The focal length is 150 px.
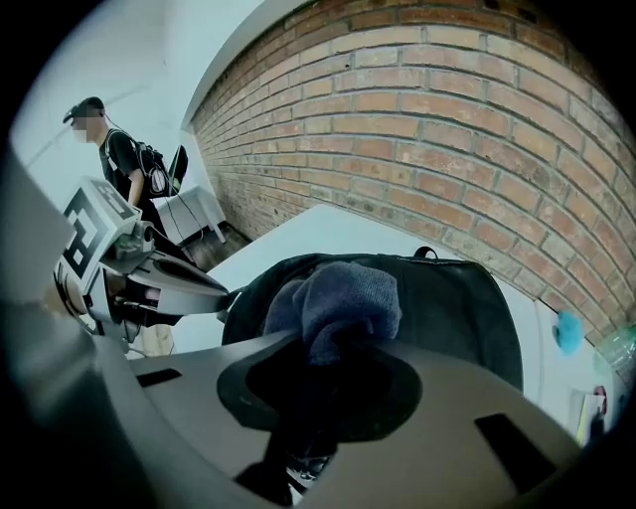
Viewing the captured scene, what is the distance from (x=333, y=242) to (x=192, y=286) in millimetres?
331

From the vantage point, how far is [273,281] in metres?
0.21

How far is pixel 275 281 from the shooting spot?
0.21 m

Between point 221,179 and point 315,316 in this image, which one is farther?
point 221,179

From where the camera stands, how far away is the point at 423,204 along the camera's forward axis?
32.9cm

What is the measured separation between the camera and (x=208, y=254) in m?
1.57

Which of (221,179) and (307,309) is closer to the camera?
(307,309)

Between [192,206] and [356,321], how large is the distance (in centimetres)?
235.6

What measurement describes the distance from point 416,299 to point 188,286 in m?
0.22

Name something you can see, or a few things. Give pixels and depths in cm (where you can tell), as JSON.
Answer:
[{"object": "person", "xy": [124, 159]}, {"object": "black backpack", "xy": [447, 308], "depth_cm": 11.4}, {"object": "blue-grey cloth", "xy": [343, 294], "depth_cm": 9.1}]

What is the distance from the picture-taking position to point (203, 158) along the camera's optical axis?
1.31 m

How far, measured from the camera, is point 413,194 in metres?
0.33

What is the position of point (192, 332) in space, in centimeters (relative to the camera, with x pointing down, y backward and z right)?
(15.5, -22.7, -25.6)

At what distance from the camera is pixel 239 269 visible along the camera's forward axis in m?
0.34

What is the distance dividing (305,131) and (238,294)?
53.2 cm

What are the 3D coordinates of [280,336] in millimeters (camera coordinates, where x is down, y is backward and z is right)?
(51, -86, -24)

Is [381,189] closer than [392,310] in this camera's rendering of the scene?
No

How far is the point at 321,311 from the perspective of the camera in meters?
0.09
